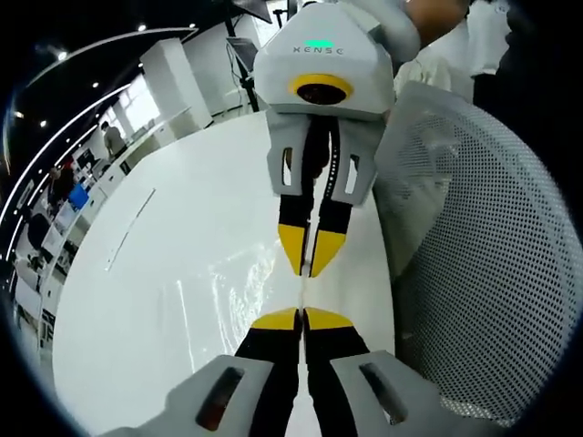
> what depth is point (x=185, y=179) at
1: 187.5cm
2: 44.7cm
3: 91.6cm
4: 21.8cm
2
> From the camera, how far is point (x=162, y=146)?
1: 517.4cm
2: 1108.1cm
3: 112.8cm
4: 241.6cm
4
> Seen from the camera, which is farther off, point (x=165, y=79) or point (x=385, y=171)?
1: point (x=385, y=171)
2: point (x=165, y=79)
2
